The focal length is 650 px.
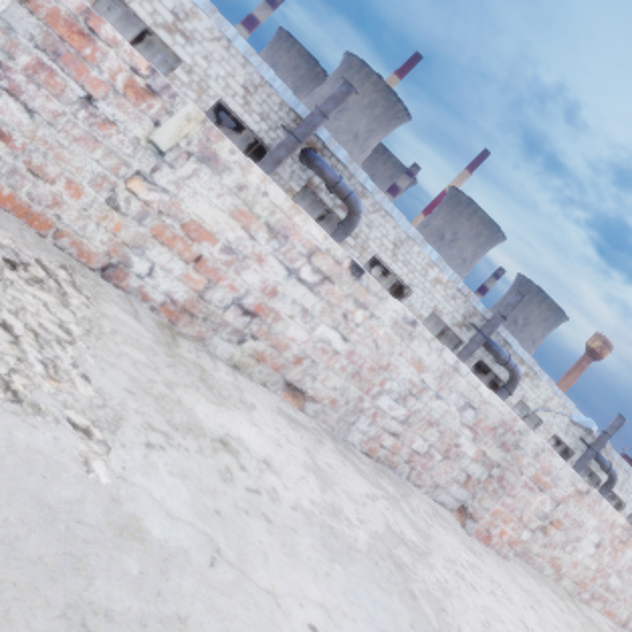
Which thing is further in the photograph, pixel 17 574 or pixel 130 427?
pixel 130 427

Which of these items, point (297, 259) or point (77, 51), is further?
point (297, 259)

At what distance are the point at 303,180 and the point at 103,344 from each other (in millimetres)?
22418

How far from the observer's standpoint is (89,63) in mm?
2547

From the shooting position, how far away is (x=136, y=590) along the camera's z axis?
158 cm

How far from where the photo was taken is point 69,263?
283 centimetres

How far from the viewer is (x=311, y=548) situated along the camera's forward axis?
95.7 inches

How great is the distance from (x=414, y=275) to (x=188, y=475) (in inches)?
1044

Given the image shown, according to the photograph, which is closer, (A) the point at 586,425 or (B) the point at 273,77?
(A) the point at 586,425

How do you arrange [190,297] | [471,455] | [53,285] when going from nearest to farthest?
[53,285], [190,297], [471,455]

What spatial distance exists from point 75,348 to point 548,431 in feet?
124

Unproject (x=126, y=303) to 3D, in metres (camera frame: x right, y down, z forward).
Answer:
(-0.78, -0.08, 2.96)

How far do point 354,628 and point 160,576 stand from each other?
801 mm

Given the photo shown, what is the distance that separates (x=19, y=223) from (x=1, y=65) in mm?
609

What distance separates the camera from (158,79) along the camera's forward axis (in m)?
2.65

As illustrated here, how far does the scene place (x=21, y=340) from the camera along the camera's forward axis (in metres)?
2.03

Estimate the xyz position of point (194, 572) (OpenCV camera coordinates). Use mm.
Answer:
(-278, 620, 1792)

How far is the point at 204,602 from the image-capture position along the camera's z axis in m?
1.72

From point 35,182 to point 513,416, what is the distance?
3.24m

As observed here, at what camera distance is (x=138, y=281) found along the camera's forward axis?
305 centimetres

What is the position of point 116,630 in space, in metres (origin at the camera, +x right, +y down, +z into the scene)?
(-0.37, 0.59, 1.44)

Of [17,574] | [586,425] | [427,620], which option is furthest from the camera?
[586,425]

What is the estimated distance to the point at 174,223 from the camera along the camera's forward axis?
2969 mm
